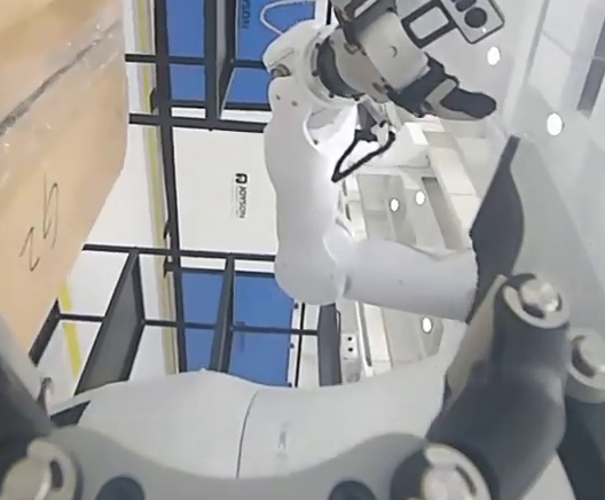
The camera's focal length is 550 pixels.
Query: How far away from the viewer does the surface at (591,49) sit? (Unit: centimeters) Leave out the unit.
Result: 553.4
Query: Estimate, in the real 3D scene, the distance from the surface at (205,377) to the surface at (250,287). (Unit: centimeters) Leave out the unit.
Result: 353.9
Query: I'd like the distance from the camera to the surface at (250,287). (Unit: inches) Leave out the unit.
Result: 164.8
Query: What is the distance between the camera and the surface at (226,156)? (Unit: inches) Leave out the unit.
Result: 138.9
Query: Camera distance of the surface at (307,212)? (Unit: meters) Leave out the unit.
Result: 0.667
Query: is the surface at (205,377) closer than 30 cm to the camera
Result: No.
